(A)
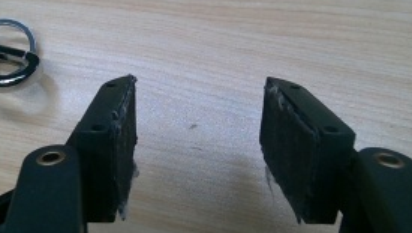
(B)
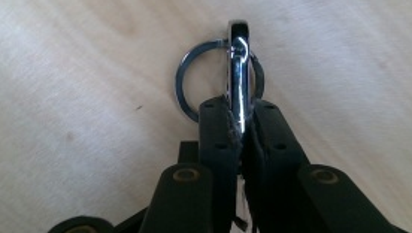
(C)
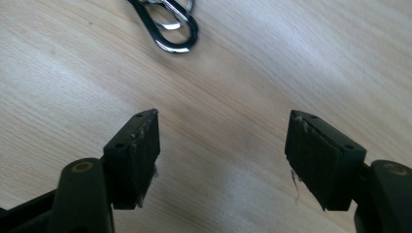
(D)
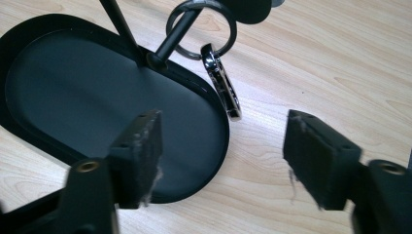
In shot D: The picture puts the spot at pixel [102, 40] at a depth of 28 centimeters.
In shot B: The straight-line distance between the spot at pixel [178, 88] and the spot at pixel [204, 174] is 4 centimeters.
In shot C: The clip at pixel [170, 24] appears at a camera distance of 11 centimeters.
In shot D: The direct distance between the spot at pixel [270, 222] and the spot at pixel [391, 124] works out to 21 centimeters.
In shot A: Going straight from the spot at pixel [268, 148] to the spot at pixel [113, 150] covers 5 centimeters.
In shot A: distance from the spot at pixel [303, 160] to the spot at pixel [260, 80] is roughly 7 centimeters
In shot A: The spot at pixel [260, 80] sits 14 centimeters from the camera.
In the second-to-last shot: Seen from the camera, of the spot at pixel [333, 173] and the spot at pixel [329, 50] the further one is the spot at pixel [329, 50].
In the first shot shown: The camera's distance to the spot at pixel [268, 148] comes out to 10 centimeters.
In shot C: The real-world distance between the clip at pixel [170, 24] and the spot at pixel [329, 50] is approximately 9 centimeters.
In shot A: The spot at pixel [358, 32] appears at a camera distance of 15 centimeters.
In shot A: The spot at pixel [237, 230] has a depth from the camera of 11 centimeters.
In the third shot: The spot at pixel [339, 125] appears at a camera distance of 13 centimeters.
